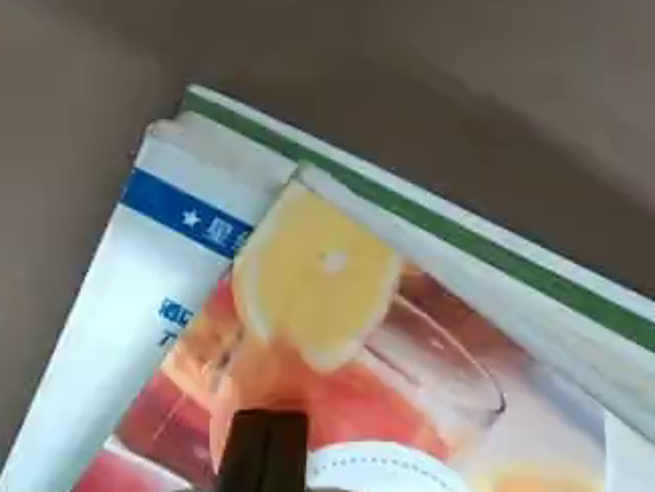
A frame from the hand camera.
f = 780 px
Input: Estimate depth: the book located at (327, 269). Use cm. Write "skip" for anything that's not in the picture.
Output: Around 15.4 cm.
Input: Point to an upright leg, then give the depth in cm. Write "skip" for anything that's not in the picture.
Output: skip
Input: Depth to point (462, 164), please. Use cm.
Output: Somewhere near 20.1 cm.
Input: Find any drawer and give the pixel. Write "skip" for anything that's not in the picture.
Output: skip
